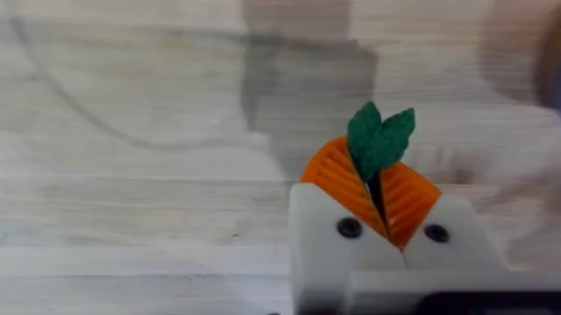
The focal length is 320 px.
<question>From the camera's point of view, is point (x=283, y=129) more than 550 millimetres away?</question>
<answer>no</answer>
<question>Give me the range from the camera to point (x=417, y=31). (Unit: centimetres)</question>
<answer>26.9 centimetres</answer>
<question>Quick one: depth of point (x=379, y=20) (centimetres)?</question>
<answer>26.3 centimetres</answer>
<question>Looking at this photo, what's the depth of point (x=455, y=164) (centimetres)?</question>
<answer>32.7 centimetres</answer>
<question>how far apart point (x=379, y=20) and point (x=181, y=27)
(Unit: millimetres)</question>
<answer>161 millimetres</answer>
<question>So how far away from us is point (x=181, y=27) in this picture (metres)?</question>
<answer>0.256 metres</answer>
